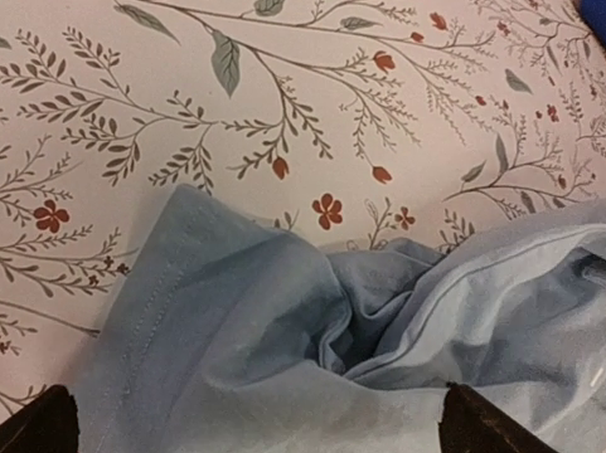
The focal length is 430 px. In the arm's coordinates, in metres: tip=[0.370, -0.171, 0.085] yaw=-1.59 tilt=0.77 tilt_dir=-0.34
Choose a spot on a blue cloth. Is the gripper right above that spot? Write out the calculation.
Blue cloth: pixel (266, 370)
Spot straight below the gripper: (219, 386)
Gap right in the image ≈ 0.018 m
Gap up in the image ≈ 0.004 m
Image right, in the arm's axes = (cos(yaw), sin(yaw)) = (cos(-1.59), sin(-1.59)) = (-0.019, -1.000)
Image up, in the arm's axes = (-sin(yaw), cos(yaw)) = (1.000, -0.019)
Move = gap right * image right + gap up * image up = 0.018 * (-0.019, -1.000) + 0.004 * (1.000, -0.019) = (0.004, -0.018) m
Target = tip + move = (0.370, -0.171) + (0.004, -0.018) = (0.374, -0.189) m
Distance to move = sqrt(0.004^2 + (-0.018)^2) = 0.018 m
Lined up (within 0.02 m)? 0.018 < 0.02, so yes
